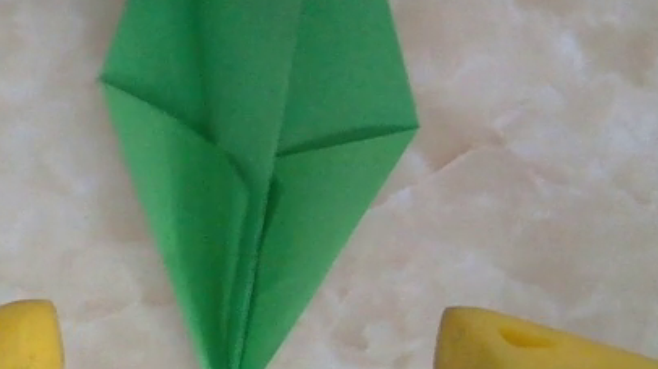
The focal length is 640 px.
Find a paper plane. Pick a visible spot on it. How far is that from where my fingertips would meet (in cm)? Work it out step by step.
Where the fingertips would meet: at (249, 336), depth ≈ 9.4 cm
Paper plane: at (255, 115), depth ≈ 22.1 cm
Ahead = object depth - fingertip depth = 22.1 - 9.4 = 12.7 cm
Right of the fingertips ≈ 0.3 cm
Down from the fingertips ≈ -3.0 cm
Total distance = √(ahead² + right² + down²) = √(12.7² + 0.3² + (-3.0)²) = 13.1 cm
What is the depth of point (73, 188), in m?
0.240
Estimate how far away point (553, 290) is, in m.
0.254
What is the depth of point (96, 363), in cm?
23.3
